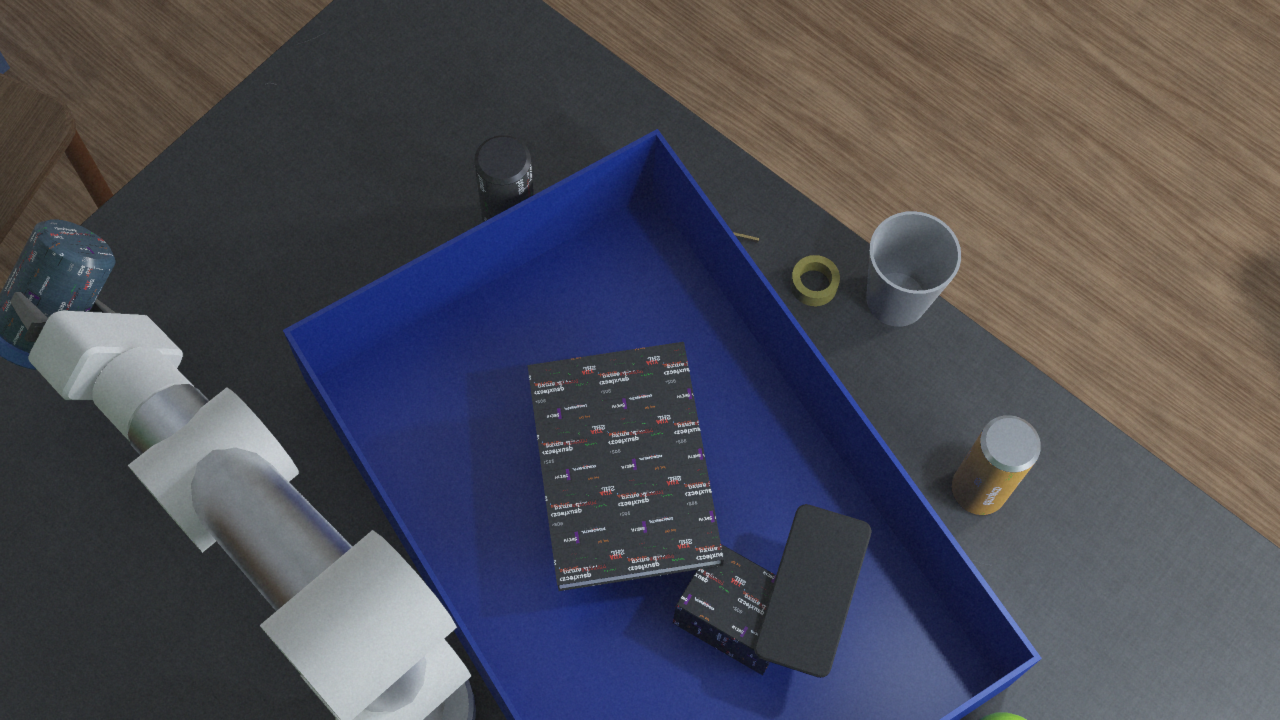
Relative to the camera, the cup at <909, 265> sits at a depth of 1.62 m.
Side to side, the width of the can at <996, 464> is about 0.05 m.
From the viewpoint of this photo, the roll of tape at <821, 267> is 1.62 m away.
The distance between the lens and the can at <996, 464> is 1.42 m.
